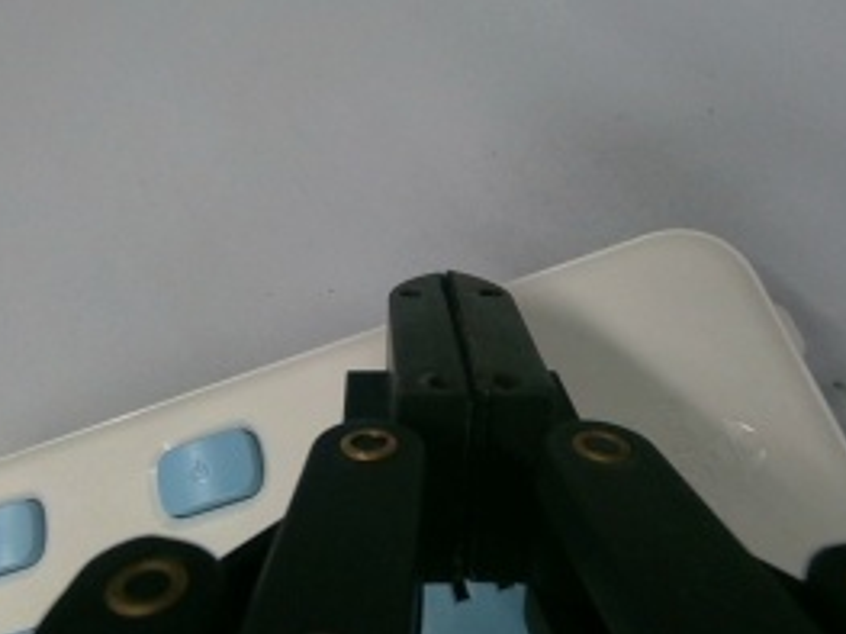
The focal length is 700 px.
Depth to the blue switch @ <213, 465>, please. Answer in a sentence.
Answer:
The picture puts the blue switch @ <213, 465> at a depth of 4.5 in.
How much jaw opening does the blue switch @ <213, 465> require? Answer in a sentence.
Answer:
The span of the blue switch @ <213, 465> from edge to edge is 0.4 in.
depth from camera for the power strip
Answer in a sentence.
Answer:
Measured from the camera, the power strip is 4.0 in away.
